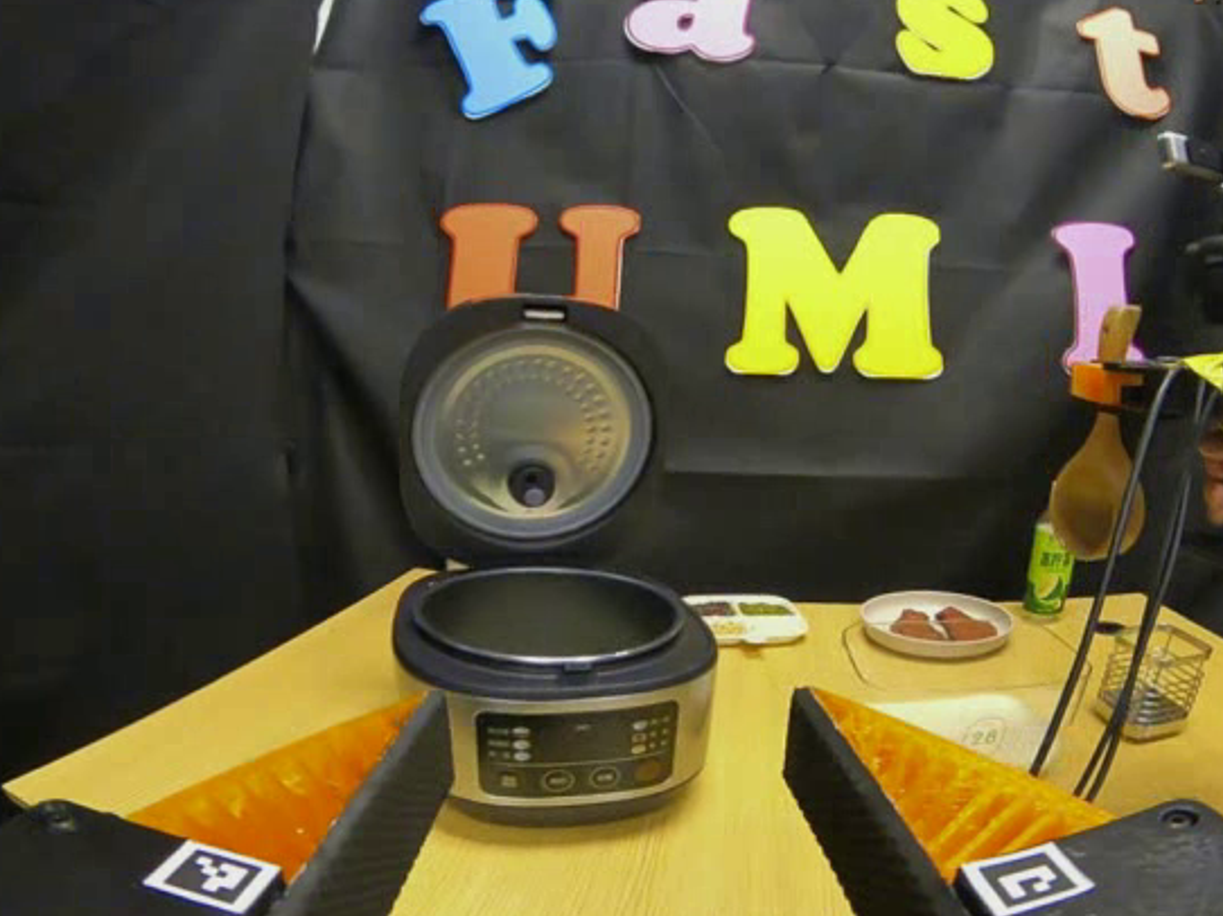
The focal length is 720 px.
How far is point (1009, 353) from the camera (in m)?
1.006
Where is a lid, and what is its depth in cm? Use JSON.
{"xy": [526, 386], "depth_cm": 53.8}
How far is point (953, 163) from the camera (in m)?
1.044
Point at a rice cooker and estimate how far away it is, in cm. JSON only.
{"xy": [567, 657], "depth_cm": 40.5}
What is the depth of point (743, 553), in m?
1.032
